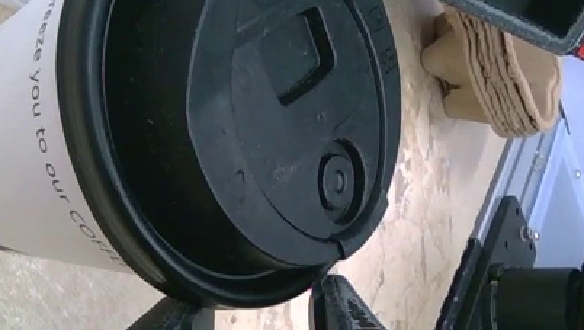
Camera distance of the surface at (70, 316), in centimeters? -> Roughly 21.4 centimeters.
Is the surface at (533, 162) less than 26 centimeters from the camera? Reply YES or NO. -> NO.
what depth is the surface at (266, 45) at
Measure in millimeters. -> Roughly 121 millimeters.
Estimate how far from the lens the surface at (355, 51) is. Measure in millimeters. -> Roughly 141 millimeters.
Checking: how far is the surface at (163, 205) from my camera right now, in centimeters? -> Roughly 11.5 centimeters.
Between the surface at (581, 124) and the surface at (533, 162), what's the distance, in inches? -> Roughly 4.7 inches.
